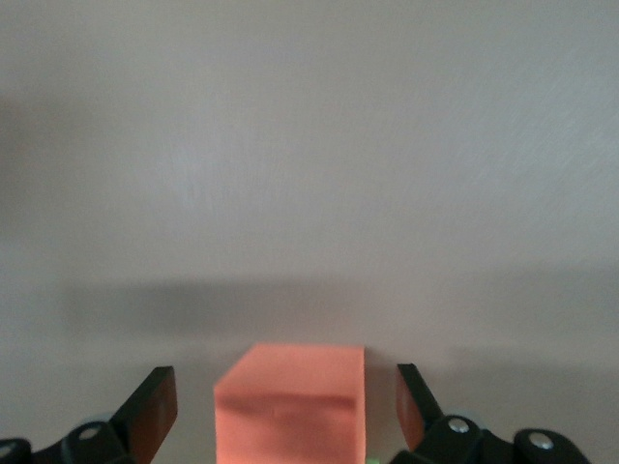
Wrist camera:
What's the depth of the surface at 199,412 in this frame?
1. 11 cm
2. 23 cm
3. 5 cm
2. 23 cm
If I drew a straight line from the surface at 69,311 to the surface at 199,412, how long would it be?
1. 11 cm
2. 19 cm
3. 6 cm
1. 11 cm
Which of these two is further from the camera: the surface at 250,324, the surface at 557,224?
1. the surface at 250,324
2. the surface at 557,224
1. the surface at 250,324
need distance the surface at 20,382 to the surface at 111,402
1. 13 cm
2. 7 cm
2. 7 cm
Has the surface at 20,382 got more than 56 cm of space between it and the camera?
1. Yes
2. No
2. No
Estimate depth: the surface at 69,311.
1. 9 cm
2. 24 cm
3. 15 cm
2. 24 cm
